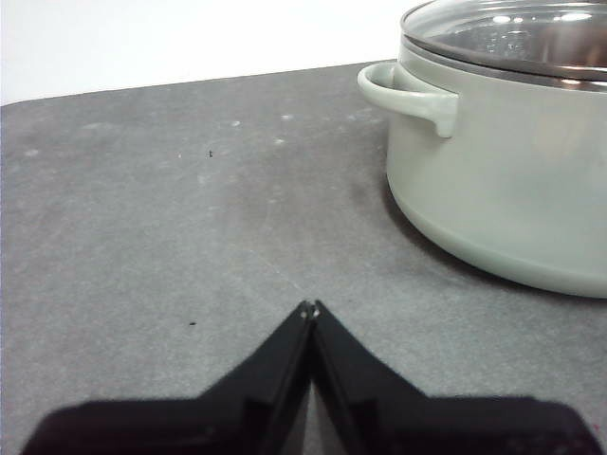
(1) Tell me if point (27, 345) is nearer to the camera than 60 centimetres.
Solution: Yes
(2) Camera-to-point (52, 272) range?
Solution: 32.4 centimetres
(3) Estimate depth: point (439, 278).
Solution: 29.3 centimetres
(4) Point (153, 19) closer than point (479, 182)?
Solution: No
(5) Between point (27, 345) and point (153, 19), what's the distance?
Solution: 53.2 centimetres
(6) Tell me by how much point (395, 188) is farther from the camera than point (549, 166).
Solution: 10.7 centimetres
